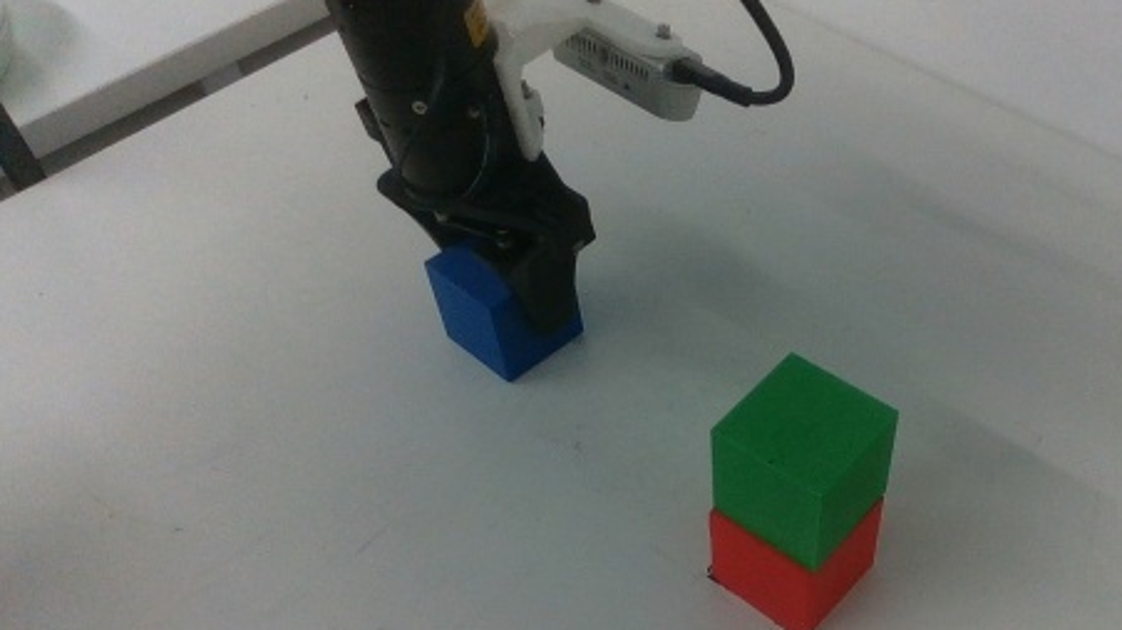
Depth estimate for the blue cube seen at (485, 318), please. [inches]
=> 21
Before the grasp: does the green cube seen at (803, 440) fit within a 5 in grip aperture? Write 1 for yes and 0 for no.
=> 1
